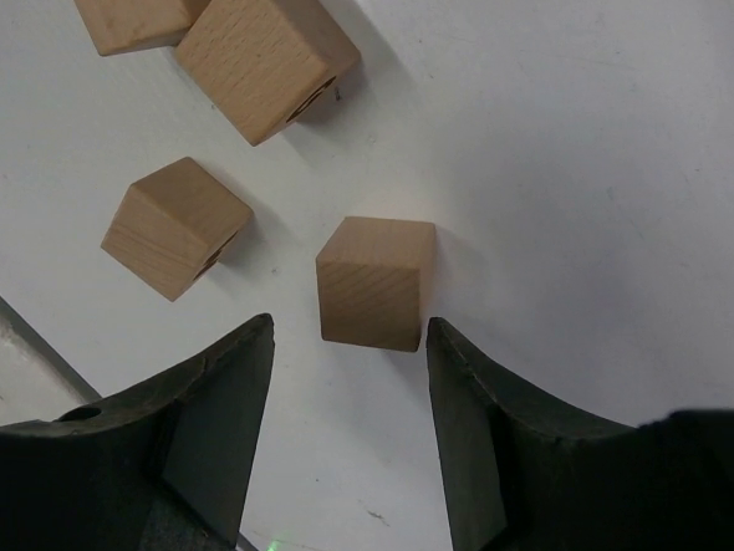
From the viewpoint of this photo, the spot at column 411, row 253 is 0.138 m away.
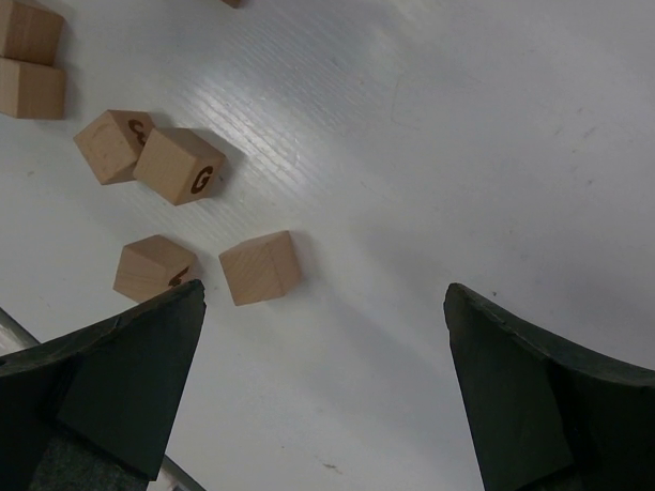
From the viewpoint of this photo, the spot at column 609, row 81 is 0.180 m away.
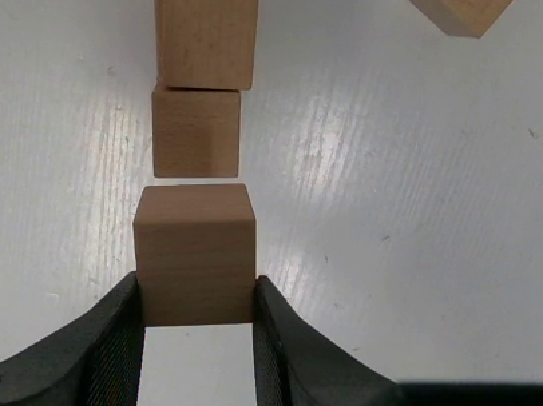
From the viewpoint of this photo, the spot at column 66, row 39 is 0.229 m away.
